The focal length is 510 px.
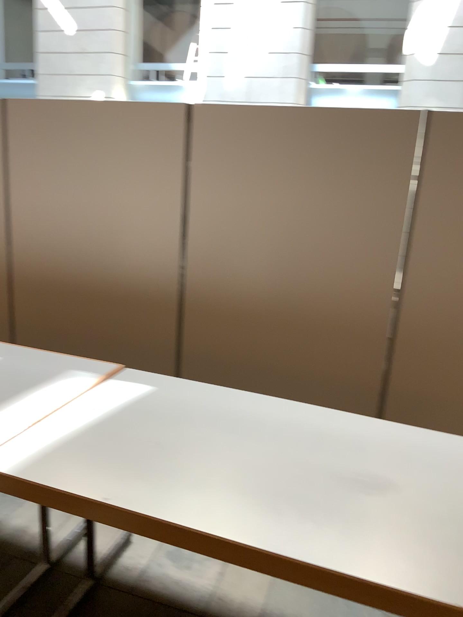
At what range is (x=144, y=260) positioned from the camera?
10.2ft

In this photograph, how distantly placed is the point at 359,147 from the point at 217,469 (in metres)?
1.83

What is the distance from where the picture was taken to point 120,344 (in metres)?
3.28

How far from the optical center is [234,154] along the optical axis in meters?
2.81

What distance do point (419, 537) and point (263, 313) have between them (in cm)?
178

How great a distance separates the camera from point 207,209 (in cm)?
291

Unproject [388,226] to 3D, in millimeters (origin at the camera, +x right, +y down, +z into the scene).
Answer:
(811, -387, 2639)

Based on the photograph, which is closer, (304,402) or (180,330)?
(304,402)

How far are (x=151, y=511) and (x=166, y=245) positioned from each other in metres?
1.95

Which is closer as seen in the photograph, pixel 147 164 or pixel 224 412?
pixel 224 412

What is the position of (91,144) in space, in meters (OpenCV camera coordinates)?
(-0.82, -0.93, 3.05)

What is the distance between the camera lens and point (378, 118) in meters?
2.55

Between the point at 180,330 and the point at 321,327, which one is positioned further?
the point at 180,330

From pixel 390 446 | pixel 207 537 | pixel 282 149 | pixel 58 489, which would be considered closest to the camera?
pixel 207 537

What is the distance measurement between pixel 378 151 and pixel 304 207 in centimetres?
46

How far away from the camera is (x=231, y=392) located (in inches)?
80.9

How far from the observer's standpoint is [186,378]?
10.3 ft

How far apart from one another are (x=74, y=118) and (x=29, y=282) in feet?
3.61

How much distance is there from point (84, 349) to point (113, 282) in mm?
519

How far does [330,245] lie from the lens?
9.04 ft

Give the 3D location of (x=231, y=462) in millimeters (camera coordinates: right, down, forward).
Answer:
(3, 483, 1537)

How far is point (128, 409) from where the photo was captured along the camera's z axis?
1839mm

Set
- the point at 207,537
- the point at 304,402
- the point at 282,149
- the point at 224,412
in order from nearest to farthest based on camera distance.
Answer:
the point at 207,537
the point at 224,412
the point at 282,149
the point at 304,402
